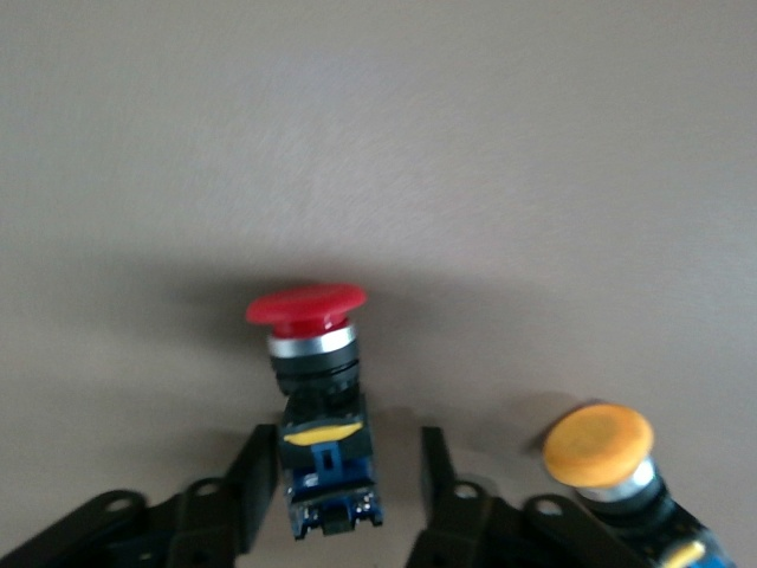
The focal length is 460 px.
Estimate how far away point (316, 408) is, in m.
0.146
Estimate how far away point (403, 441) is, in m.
0.178
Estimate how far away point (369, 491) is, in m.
0.149
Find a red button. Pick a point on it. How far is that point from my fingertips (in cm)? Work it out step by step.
Where the fingertips would meet: at (351, 452), depth: about 16.4 cm
Red button: at (314, 310), depth: about 14.4 cm
Ahead = object depth - fingertip depth = 14.4 - 16.4 = -2.0 cm
Right of the fingertips: about -1.0 cm
Down from the fingertips: about -5.2 cm
Total distance = sqrt(ahead^2 + right^2 + down^2) = sqrt((-2.0)^2 + (-1.0)^2 + (-5.2)^2) = 5.7 cm
